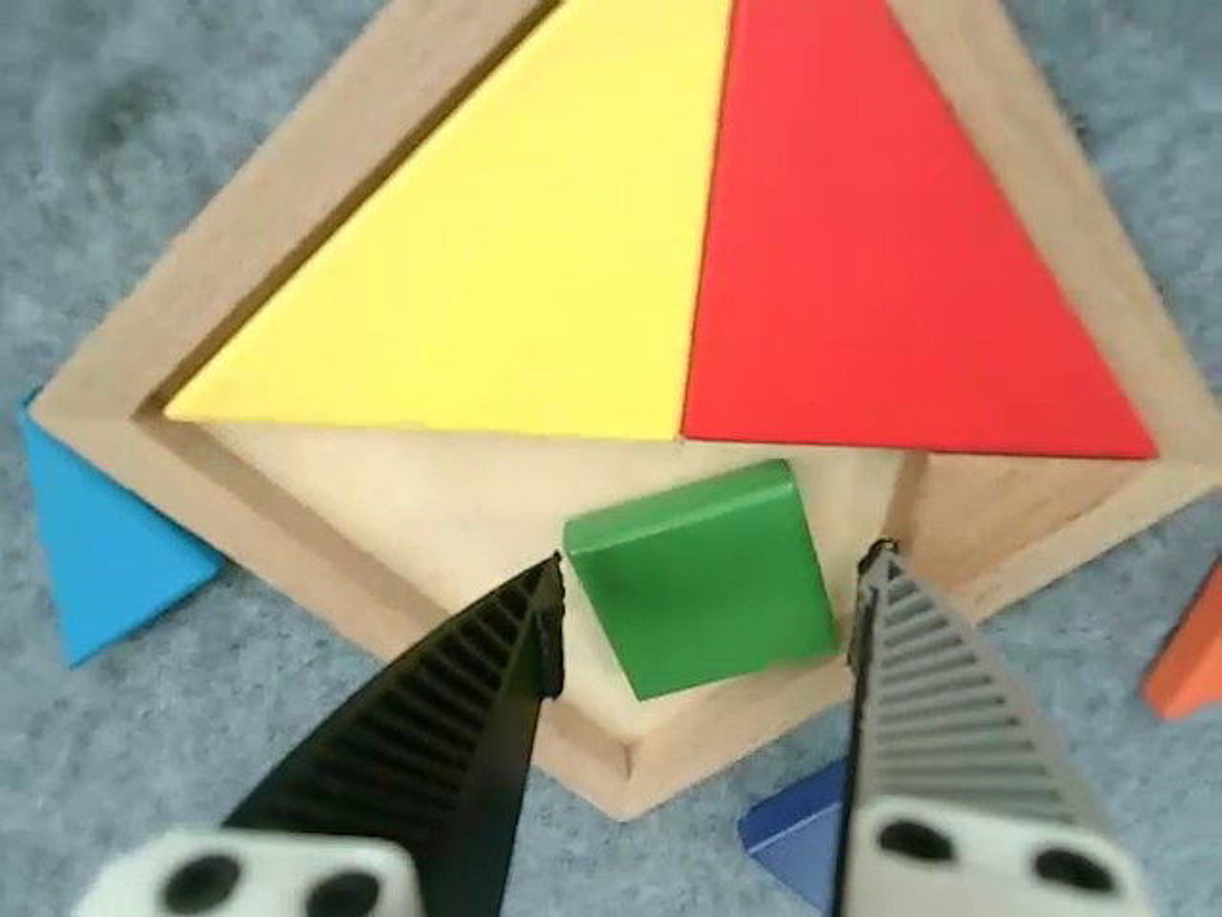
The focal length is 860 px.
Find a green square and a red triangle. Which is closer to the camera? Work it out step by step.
Green square: pixel (701, 577), depth ≈ 12.9 cm
Red triangle: pixel (884, 306), depth ≈ 10.8 cm
Compare the depths: 10.8 < 12.9
Closer: red triangle
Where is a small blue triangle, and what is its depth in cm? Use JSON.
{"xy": [125, 562], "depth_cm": 12.6}
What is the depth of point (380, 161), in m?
0.098
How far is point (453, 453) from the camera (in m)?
0.126
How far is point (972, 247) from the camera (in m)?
0.105
